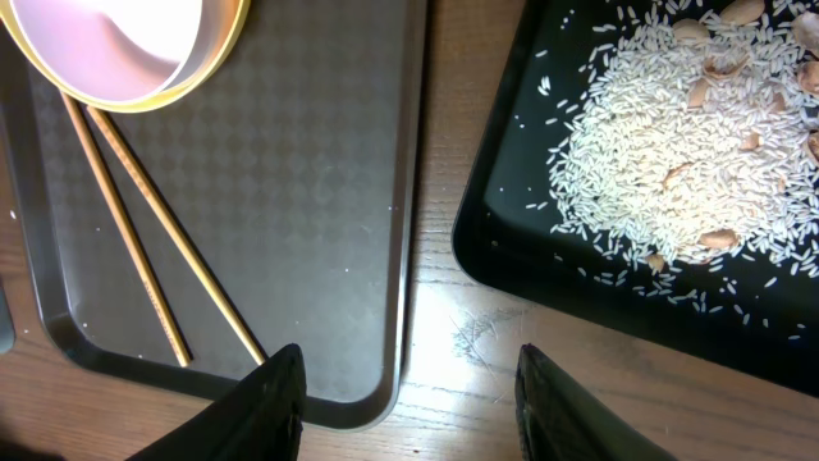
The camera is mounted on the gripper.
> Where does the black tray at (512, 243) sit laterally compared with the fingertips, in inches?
right: 2.5
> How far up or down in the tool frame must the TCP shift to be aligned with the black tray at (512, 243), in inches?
down: 1.6
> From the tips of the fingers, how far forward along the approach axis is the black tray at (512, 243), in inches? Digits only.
6.0
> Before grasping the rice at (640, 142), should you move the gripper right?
Yes.
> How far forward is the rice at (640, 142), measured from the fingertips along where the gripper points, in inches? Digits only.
5.7
